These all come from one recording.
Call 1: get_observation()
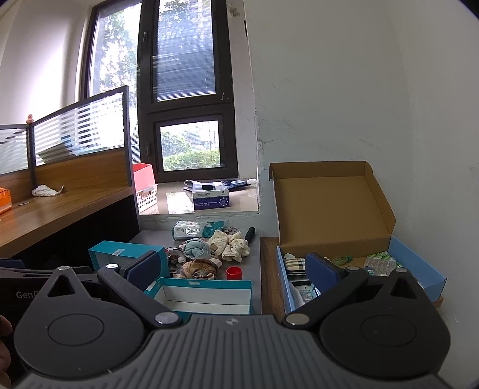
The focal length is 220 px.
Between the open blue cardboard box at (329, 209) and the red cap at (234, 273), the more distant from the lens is the open blue cardboard box.
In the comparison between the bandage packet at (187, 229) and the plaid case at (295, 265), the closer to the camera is the plaid case.
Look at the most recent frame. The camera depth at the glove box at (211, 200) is 766 mm.
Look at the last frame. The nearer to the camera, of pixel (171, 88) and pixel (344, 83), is pixel (344, 83).
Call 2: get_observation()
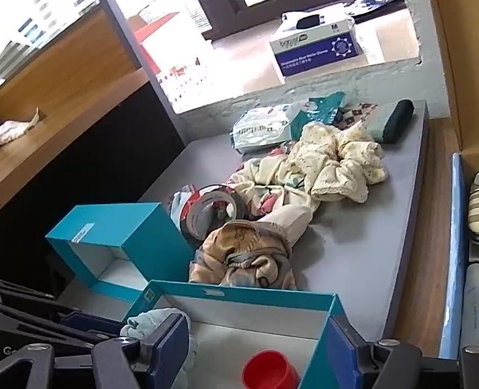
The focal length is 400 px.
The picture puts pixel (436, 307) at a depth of 262 mm.
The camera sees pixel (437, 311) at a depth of 259 mm.
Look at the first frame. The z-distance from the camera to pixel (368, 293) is 74 mm.
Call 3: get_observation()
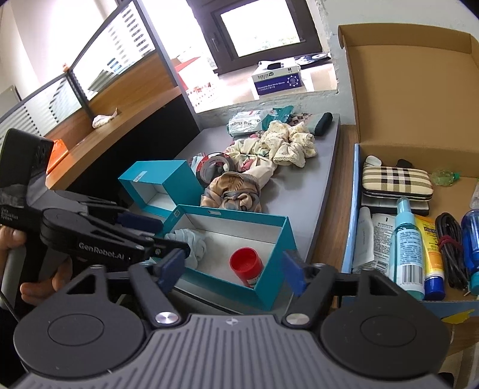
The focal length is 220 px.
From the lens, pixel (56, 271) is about 157 mm away.
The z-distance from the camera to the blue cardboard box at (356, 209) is 221 mm.
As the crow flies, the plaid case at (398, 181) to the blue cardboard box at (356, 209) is 84 mm.
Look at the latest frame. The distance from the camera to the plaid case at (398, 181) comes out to 230 mm.
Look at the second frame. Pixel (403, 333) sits 256 mm from the camera.
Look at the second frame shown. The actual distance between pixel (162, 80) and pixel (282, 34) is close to 221 mm.
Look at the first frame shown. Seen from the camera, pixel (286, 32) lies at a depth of 564 mm.
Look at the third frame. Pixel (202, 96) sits 672 mm from the camera.
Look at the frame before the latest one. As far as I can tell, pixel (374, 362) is 93 mm from the camera.
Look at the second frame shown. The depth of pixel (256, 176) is 422 mm.
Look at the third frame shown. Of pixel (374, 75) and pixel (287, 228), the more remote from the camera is pixel (374, 75).
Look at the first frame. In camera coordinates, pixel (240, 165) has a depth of 1521 mm.
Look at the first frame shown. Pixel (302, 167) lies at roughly 654 mm from the camera.
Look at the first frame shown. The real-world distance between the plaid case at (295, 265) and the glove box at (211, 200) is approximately 409 mm.
